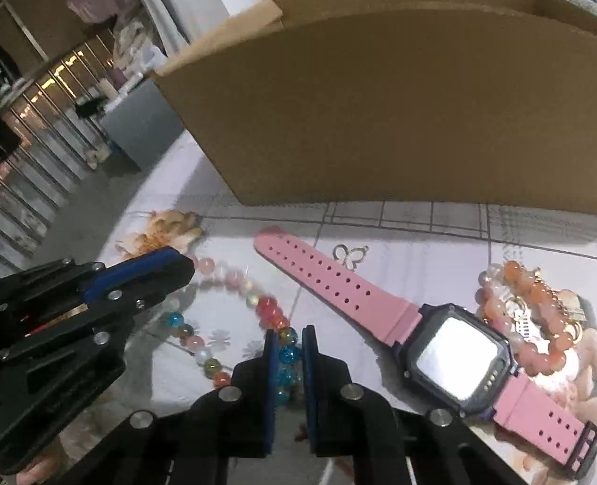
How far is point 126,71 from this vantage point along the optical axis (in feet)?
4.185

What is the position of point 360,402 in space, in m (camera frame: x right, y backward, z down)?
(0.018, -0.070, 0.044)

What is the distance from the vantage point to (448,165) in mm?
124

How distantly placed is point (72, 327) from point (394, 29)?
0.172 m

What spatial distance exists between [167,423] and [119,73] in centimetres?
186.9

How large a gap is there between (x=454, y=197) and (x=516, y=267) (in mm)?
50

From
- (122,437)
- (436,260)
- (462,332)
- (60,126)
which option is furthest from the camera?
(60,126)

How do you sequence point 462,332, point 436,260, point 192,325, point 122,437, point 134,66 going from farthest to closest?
1. point 134,66
2. point 192,325
3. point 436,260
4. point 462,332
5. point 122,437

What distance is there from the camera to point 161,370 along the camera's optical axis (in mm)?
148

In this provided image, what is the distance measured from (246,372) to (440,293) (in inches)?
3.74

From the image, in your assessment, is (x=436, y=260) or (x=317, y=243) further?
(x=317, y=243)

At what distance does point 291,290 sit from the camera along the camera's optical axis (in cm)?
15.3

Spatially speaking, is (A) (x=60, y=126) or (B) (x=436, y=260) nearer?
(B) (x=436, y=260)

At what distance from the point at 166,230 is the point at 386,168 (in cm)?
17.4

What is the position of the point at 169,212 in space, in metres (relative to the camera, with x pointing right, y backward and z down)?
(-0.111, -0.233, -0.028)

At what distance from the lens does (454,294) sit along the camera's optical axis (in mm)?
122

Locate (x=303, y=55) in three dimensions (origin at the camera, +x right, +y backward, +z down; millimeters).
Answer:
(3, -94, -72)

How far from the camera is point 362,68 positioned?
0.309 feet

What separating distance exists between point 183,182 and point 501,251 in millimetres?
257

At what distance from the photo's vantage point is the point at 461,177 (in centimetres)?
12.8

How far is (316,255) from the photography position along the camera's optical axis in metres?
0.156

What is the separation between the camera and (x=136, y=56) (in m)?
1.284

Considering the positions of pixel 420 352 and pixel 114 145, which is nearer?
pixel 420 352
